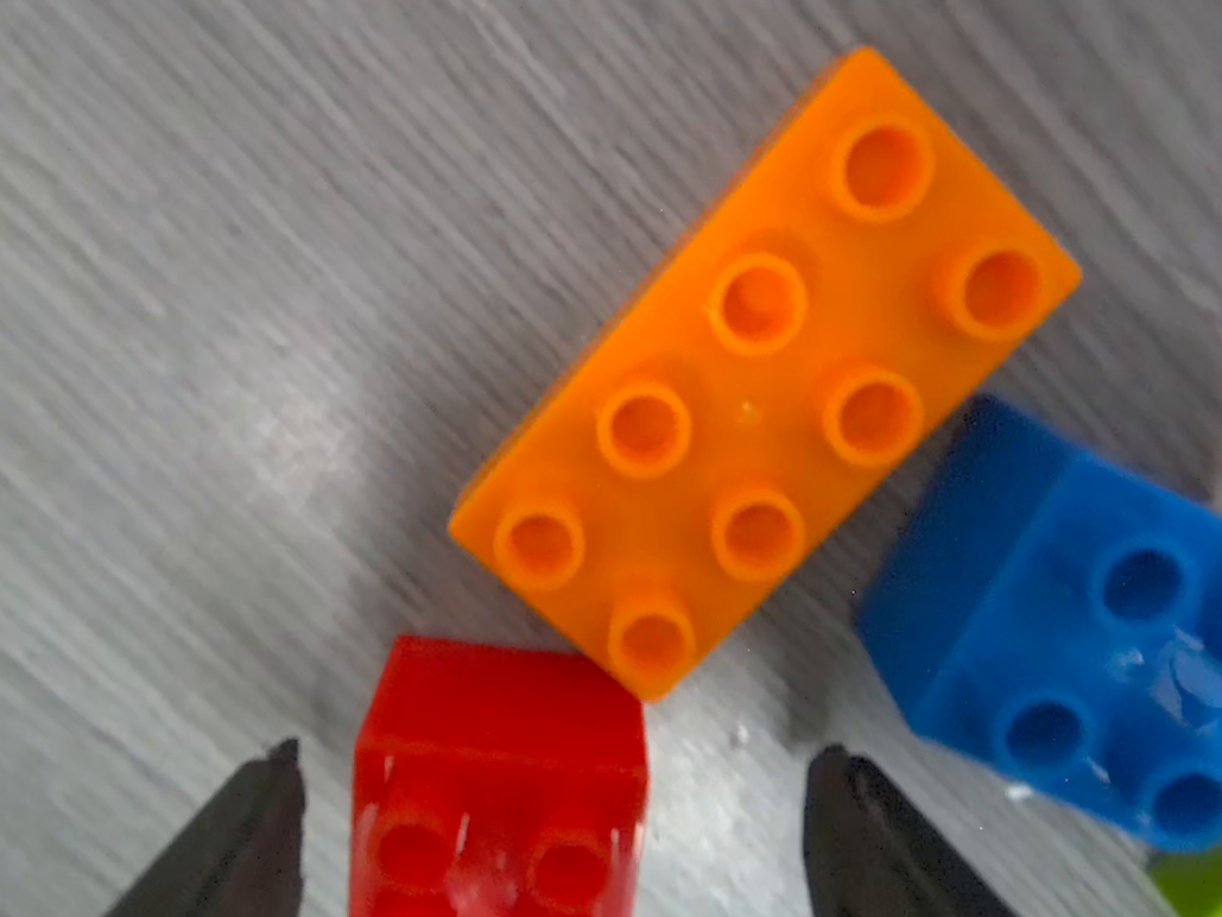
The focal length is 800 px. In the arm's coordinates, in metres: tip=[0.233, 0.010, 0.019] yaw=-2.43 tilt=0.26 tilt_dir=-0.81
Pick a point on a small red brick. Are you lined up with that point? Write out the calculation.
Small red brick: pixel (494, 845)
Where the gripper would land: (539, 809)
Error right in the picture ≈ -0.004 m
Error up in the picture ≈ 0.005 m, ignoring height (the point only appears below the landing spot because of the viewpoint)
Picture right, in the arm's axes = (cos(yaw), sin(yaw)) = (cos(-2.43), sin(-2.43)) = (-0.757, -0.653)
Picture up, in the arm's axes = (-sin(yaw), cos(yaw)) = (0.653, -0.757)
Move = error right · picture right + error up · picture up = -0.004 · (-0.757, -0.653) + 0.005 · (0.653, -0.757) = (0.006, -0.001) m
Target = tip + move = (0.233, 0.010) + (0.006, -0.001) = (0.239, 0.009) m
Distance to move = √(0.006² + (-0.001)²) = 0.006 m
Lined up (within 0.02 m)? 0.006 < 0.02, so yes
